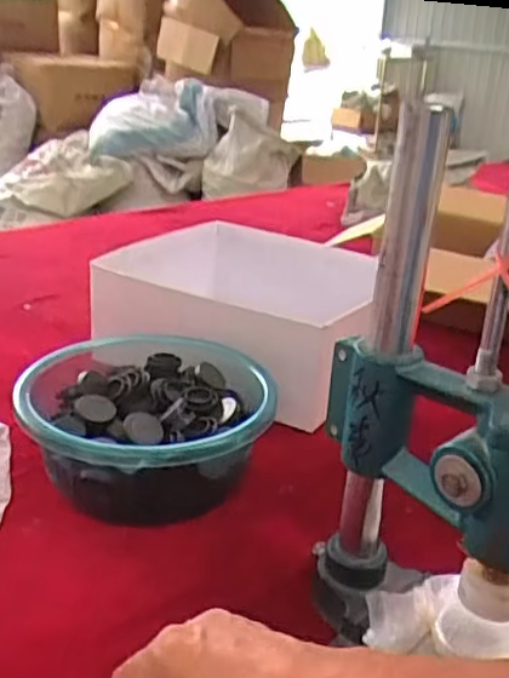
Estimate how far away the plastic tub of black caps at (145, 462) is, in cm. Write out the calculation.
Edge pixels: (14, 413), (276, 413)
Real size ≈ 23.0 cm
Apparent size = 276 - 14 = 262 px
Focal length ≈ 710 px
Depth = focal length * real size / apparent size = 710 * 23.0 / 262 = 62.3 cm
